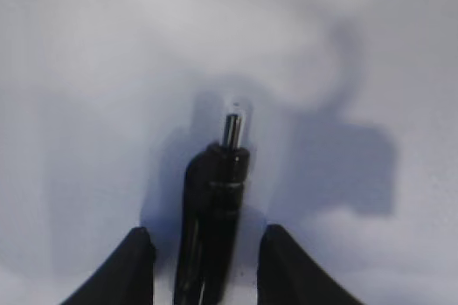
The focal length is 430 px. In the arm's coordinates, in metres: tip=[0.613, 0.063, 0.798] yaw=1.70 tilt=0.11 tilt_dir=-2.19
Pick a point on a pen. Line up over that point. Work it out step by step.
Pen: pixel (216, 173)
Where the gripper would land: (203, 238)
Gap right in the picture ≈ 0.004 m
Gap up in the picture ≈ 0.023 m
Picture right, in the arm's axes = (cos(yaw), sin(yaw)) = (cos(1.70), sin(1.70)) = (-0.129, 0.992)
Picture up, in the arm's axes = (-sin(yaw), cos(yaw)) = (-0.992, -0.129)
Move = gap right × picture right + gap up × picture up = 0.004 × (-0.129, 0.992) + 0.023 × (-0.992, -0.129) = (-0.023, 0.001) m
Target = tip + move = (0.613, 0.063) + (-0.023, 0.001) = (0.590, 0.064) m
Length of the move = √((-0.023)² + 0.001²) = 0.023 m
Lined up before the move (within 0.02 m)? 0.023 ≥ 0.02, so no
